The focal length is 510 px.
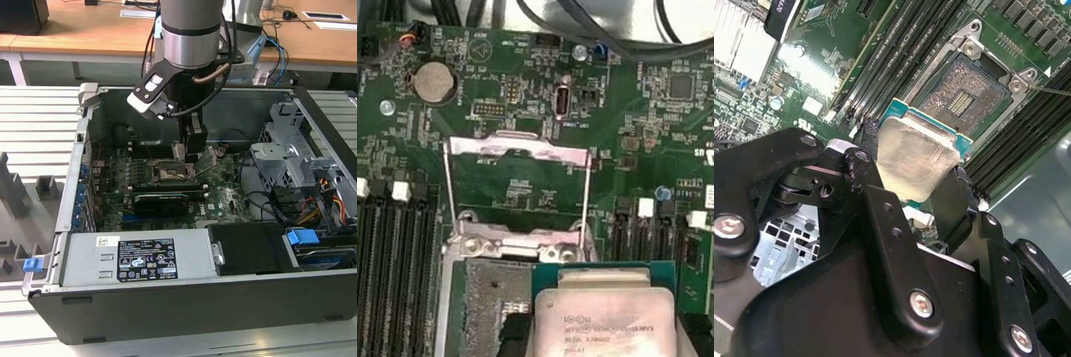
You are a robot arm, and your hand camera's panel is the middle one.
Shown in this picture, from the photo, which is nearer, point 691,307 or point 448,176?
point 691,307

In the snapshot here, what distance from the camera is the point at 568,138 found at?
9.98 inches

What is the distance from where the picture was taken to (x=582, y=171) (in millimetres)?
253

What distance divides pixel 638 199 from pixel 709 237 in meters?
0.045

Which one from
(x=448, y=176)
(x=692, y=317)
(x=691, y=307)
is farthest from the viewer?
(x=448, y=176)

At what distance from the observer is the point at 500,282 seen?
0.834ft

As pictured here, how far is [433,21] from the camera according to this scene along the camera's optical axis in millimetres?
276

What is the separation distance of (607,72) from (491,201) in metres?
0.086

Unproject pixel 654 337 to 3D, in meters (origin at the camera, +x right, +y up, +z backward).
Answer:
(0.036, -0.048, -0.157)

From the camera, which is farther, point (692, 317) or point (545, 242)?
point (545, 242)

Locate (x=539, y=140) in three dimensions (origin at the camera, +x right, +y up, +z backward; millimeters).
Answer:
(2, 18, -248)

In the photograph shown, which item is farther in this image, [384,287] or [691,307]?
[384,287]

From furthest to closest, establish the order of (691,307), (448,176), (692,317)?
1. (448,176)
2. (691,307)
3. (692,317)

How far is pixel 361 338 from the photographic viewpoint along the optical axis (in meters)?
0.263

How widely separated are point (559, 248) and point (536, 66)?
3.55 inches

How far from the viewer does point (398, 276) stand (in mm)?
260

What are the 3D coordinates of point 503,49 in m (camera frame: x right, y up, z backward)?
(-0.016, 0.065, -0.256)

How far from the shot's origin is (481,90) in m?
0.258

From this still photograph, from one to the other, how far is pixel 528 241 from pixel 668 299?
0.322ft

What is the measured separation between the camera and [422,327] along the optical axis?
260 millimetres

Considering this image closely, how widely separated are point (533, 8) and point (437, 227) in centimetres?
12.4

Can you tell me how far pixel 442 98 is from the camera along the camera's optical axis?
25.3 centimetres

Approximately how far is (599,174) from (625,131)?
0.081 feet
